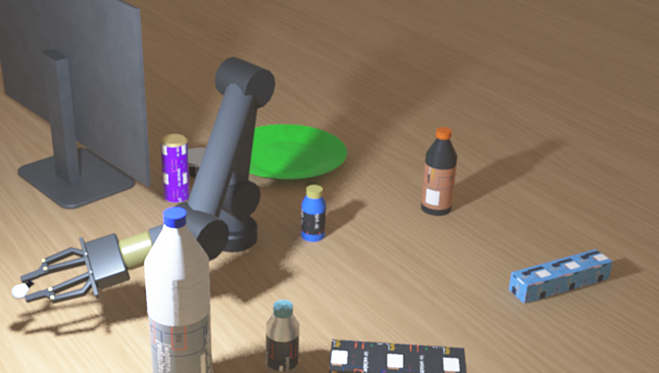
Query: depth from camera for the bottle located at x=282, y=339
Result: 143 cm
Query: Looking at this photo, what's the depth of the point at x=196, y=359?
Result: 136 cm
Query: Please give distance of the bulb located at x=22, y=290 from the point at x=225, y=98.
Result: 46 cm
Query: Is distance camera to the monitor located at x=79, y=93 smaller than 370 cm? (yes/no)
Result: Yes
